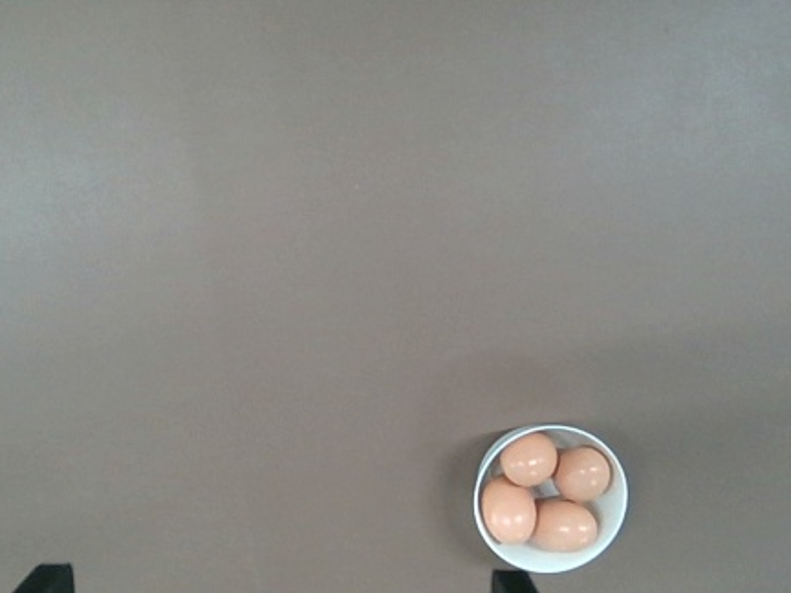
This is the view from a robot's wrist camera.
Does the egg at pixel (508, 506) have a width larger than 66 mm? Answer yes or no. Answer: No.
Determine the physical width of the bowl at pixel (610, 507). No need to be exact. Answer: I'd say 12 cm.
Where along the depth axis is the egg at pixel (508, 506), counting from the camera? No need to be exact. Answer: The camera is 54 cm from the egg at pixel (508, 506).
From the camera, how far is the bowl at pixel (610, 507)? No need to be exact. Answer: About 55 cm.
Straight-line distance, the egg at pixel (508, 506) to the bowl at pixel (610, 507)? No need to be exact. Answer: Estimated: 8 cm.
